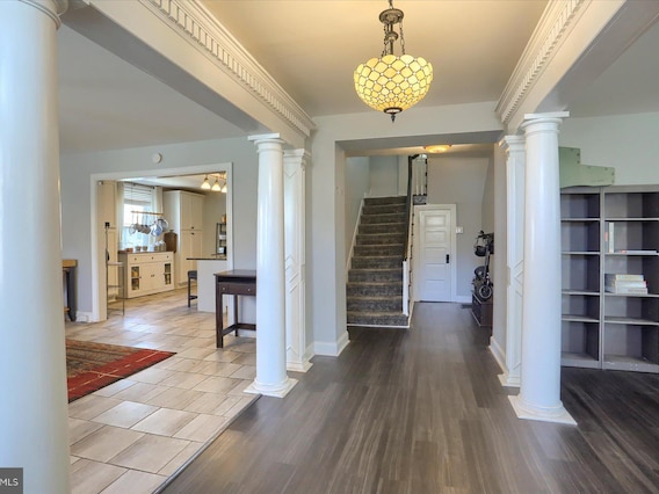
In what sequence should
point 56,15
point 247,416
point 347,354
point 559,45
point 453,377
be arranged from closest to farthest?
point 56,15 < point 559,45 < point 247,416 < point 453,377 < point 347,354

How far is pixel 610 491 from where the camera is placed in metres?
2.08

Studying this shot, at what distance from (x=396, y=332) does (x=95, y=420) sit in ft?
12.6

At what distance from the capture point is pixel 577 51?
2.04 meters

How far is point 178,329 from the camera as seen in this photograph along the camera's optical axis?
18.1ft

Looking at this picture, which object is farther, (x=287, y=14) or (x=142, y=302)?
(x=142, y=302)

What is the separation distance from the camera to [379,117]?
4.14m

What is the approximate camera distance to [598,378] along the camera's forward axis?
374 centimetres

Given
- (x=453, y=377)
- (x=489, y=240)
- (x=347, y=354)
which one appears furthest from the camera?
(x=489, y=240)

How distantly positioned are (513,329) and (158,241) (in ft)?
27.8

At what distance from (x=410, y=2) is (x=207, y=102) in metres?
1.38

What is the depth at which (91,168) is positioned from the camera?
584 cm

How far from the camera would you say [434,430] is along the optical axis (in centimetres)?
269

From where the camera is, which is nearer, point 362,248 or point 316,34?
point 316,34

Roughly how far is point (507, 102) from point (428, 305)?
490 centimetres

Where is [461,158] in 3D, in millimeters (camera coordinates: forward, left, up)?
(7102, -2388, 1616)

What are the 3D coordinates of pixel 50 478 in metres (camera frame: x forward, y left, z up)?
(1.20, 0.90, -0.74)

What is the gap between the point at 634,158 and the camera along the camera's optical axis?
163 inches

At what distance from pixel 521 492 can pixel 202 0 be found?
317 centimetres

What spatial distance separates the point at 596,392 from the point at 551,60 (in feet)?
9.03

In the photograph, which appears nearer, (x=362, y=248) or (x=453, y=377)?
(x=453, y=377)

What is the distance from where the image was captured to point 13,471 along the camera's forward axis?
1132mm

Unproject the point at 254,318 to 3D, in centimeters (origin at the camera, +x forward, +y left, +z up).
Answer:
(511, 101, -96)
